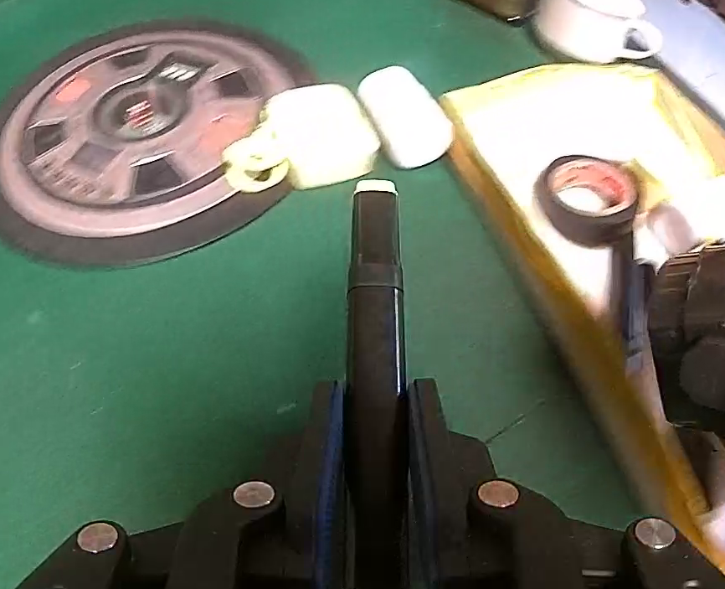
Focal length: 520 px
checking depth order, the black marker pen at (x=372, y=330) or the pale yellow case at (x=314, y=133) nearer the camera?
The black marker pen.
checking depth order, the white case at (x=406, y=114) or the white mug at (x=594, y=12) nearer the camera?
The white case.
checking depth order, the spot at (x=695, y=26) or the spot at (x=79, y=100) nearer the camera?
The spot at (x=79, y=100).
checking depth order, the spot at (x=372, y=584) or the wheel-shaped mat at (x=130, y=137) nearer the camera?
The spot at (x=372, y=584).
